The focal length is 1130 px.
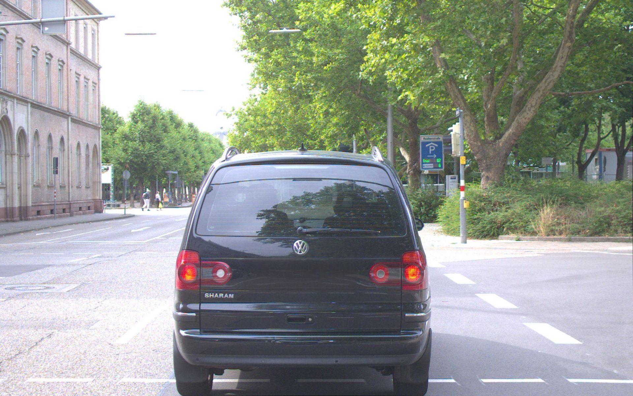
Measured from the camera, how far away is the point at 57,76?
60247mm

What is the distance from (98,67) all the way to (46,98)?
16.2 metres

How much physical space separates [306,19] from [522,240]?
2363 cm

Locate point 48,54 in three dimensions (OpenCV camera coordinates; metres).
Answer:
(-13.79, -7.19, 58.51)

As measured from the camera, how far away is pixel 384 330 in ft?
22.5

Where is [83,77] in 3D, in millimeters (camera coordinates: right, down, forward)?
(-14122, -7067, 69207)

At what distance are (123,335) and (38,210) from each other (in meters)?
46.0

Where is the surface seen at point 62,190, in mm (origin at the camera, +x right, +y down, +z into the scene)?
(-13676, -208, 61334)

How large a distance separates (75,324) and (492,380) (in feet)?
16.4

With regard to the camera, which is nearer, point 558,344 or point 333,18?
point 558,344

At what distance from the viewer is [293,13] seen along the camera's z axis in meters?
50.1

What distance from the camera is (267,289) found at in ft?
22.4

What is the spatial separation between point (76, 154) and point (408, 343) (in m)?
60.2

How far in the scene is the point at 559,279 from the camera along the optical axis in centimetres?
1706

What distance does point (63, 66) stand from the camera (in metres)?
62.1

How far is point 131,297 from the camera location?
14.8 meters

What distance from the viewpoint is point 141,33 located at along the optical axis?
162ft

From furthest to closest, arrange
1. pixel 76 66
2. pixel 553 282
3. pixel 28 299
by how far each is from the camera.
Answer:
1. pixel 76 66
2. pixel 553 282
3. pixel 28 299

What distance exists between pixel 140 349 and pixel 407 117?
4529 centimetres

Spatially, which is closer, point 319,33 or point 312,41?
point 319,33

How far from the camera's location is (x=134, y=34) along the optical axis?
49.2 metres

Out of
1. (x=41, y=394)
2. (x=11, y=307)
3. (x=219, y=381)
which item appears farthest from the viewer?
(x=11, y=307)

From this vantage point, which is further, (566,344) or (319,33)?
(319,33)
